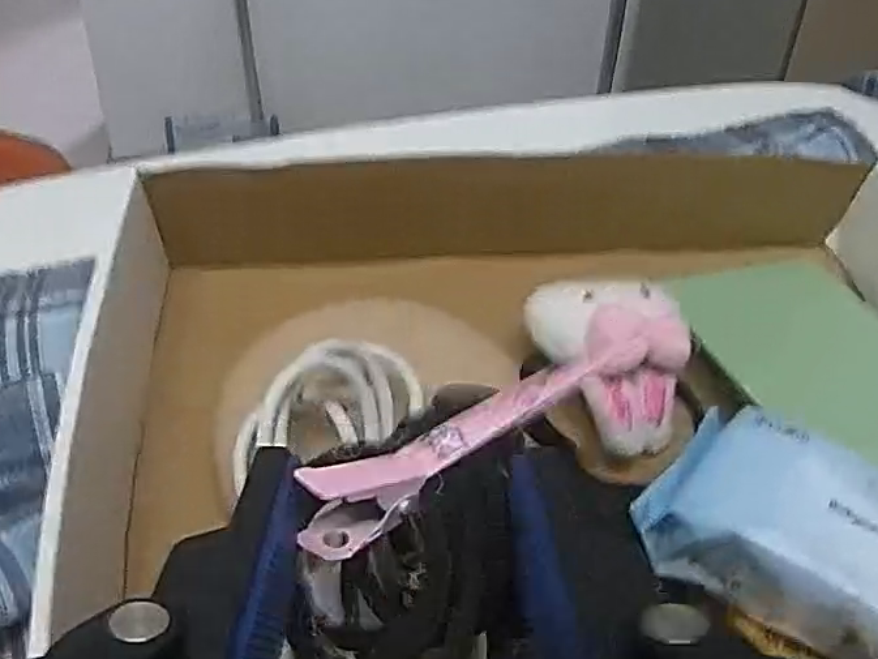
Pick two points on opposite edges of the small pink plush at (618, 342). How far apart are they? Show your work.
Physical size: about 4.5 cm
Endpoints: (579, 284), (672, 423)
Size in the image = sqrt((672 - 579)^2 + (423 - 284)^2) = 167 px
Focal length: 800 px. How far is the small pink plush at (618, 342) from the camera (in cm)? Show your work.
Distance from the camera = focal length * physical size / size in the image = 800 * 4.5 / 167 = 21.6 cm
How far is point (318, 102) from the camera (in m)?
1.392
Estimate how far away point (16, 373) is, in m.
0.211
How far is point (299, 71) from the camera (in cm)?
134.5
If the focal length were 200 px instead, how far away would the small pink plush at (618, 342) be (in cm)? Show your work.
Distance from the camera = focal length * physical size / size in the image = 200 * 4.5 / 167 = 5.4 cm
